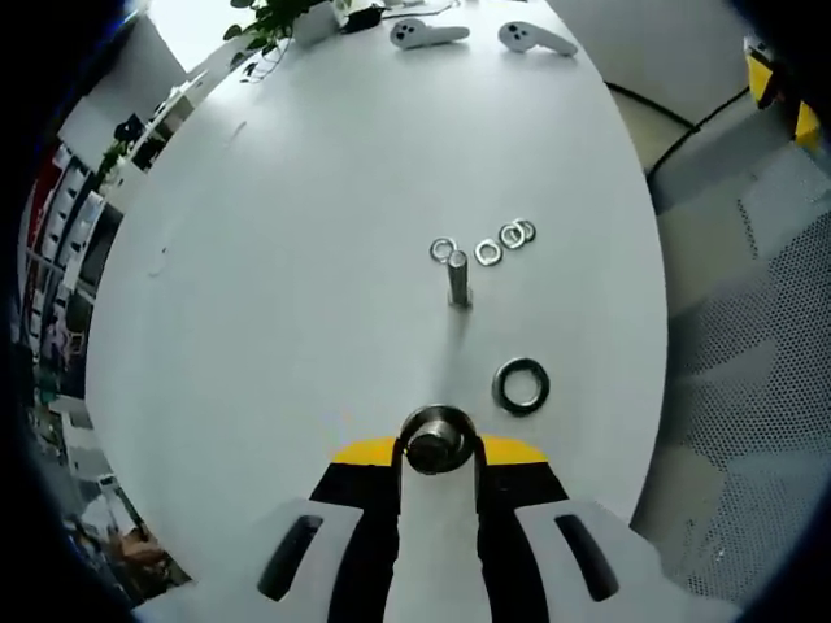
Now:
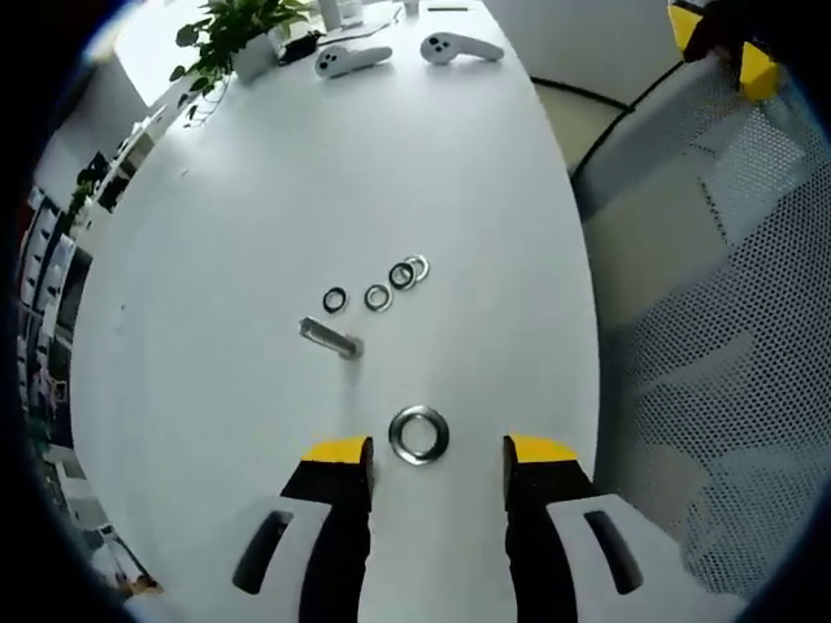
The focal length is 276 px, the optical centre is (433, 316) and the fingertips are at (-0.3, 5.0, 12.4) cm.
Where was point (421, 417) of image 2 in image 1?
[526, 369]
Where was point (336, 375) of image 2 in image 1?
[443, 323]
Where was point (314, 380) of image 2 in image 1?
[417, 327]
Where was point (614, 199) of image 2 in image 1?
[678, 203]
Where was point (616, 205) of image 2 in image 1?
[679, 209]
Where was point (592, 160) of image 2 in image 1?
[662, 167]
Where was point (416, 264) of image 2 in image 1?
[523, 227]
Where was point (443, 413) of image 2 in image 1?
[546, 368]
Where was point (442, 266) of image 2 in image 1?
[546, 233]
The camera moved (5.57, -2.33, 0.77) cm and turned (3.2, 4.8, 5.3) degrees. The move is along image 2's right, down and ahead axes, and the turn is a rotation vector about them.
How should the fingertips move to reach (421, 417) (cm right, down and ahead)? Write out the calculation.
Same point in image 1: (526, 369)
Lens distortion: too large to triangulate
Depth by eye ≈ 15.9 cm
Right of the camera ≈ -0.7 cm
Down from the camera ≈ 6.1 cm
From the fingertips = (right, down, depth) - fingertips = (-0.7, 6.1, 15.9) - (-0.3, 5.0, 12.4) = (-0.4, 1.1, 3.5) cm
Between the fingers? no
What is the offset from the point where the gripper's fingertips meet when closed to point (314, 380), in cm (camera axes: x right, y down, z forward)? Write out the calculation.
Same point in image 1: (417, 327)
Lens distortion: too large to triangulate
Depth by eye ≈ 16.9 cm
Right of the camera ≈ -7.9 cm
Down from the camera ≈ 4.4 cm
From the fingertips = (right, down, depth) - fingertips = (-7.9, 4.4, 16.9) - (-0.3, 5.0, 12.4) = (-7.6, -0.6, 4.5) cm
Between the fingers? no
